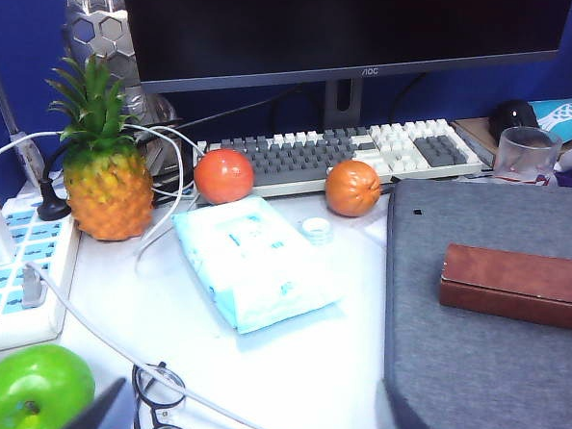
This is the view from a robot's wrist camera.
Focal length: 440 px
Prompt: Pick the nearer of the tissue pack @ [252, 261] and the green apple @ [31, 392].
Response: the green apple

Prompt: What's the camera's distance to the spot at pixel [438, 138]?
Response: 0.715 m

Prompt: Is the separation between the spot at pixel [351, 314] and the camera under 1 m?
Response: yes

Prompt: camera to the spot at pixel [566, 260] distance pls
Response: 0.417 m

Prompt: Can you estimate how far the tissue pack @ [252, 261] is from the spot at pixel [274, 151]?
Response: 0.269 m

Prompt: Checking: how far is the spot at pixel [274, 151] from my camera right now?
Response: 0.685 m

Prompt: From this vantage point, how far off is the spot at pixel [115, 72]?
Response: 0.570 m

Prompt: What distance separates the spot at pixel [514, 300] from the camera?
Response: 0.396 m

